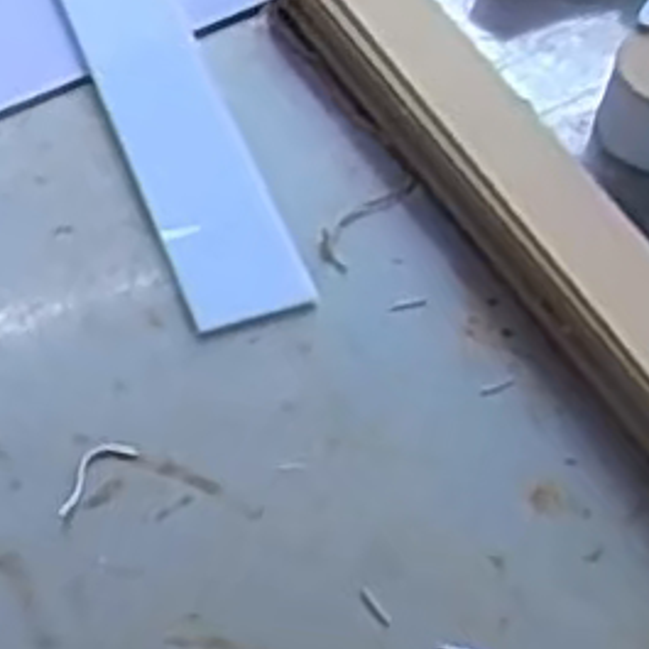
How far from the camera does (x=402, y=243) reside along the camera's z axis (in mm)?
615

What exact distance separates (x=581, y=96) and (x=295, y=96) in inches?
5.06

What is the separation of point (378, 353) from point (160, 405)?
0.282 feet

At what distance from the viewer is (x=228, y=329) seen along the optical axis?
0.585 m

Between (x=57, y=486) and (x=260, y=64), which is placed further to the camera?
(x=260, y=64)

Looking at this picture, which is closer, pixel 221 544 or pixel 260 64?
pixel 221 544

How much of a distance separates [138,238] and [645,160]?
0.220 m

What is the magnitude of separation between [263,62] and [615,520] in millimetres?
256

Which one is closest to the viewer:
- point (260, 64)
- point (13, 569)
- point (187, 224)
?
point (13, 569)

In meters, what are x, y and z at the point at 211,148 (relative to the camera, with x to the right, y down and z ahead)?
(-0.049, -0.076, 0.649)

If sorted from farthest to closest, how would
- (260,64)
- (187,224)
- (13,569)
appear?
(260,64)
(187,224)
(13,569)

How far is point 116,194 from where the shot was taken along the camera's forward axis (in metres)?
0.621

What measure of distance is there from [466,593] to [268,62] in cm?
26.2

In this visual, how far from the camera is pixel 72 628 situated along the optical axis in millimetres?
510

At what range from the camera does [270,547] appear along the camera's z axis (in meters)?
0.536

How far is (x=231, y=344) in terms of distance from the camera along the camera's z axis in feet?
1.914

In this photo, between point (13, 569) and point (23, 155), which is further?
point (23, 155)

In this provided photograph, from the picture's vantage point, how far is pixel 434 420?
1.865 feet

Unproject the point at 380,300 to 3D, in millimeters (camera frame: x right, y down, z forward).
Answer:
(22, -10, 598)

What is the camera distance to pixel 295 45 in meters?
0.667

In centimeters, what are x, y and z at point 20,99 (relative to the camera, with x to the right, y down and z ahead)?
(-13.0, -9.6, 63.6)

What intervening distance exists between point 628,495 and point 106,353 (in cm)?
20.0

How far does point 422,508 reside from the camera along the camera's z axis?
0.549 meters
